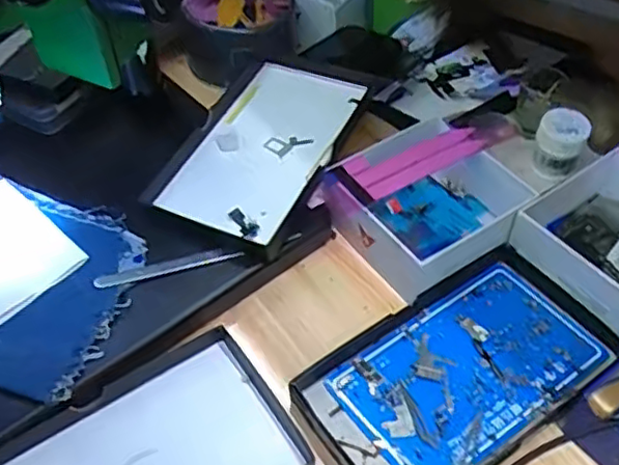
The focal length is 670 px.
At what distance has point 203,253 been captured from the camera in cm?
43.2

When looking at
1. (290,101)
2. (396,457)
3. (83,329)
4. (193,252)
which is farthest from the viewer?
(290,101)

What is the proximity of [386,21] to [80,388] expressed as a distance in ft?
1.267

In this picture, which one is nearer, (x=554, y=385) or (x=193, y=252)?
(x=554, y=385)

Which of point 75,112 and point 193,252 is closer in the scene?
point 193,252

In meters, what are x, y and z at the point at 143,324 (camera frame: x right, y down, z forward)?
(-0.099, 0.055, 0.400)

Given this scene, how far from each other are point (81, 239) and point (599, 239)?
0.346 metres

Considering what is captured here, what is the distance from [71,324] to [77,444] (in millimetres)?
70

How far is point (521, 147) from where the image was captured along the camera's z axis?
528 mm

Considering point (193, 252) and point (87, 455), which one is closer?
point (87, 455)

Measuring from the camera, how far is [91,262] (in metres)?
0.428

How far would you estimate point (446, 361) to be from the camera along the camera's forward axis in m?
0.394

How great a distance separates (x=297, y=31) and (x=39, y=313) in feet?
1.056

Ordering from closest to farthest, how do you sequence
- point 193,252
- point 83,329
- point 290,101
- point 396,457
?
point 396,457 → point 83,329 → point 193,252 → point 290,101

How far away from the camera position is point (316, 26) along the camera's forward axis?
0.590m

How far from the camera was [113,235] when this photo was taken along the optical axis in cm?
44.0

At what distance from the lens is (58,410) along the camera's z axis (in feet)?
1.200

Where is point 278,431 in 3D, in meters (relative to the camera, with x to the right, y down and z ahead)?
(-0.018, 0.112, 0.378)

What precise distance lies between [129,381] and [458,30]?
41.2 cm

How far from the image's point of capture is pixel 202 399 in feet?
1.271

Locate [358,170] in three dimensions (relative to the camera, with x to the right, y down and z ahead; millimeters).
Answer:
(32, -41, 446)

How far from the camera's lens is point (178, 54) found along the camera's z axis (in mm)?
592

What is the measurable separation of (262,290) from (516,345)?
161 millimetres
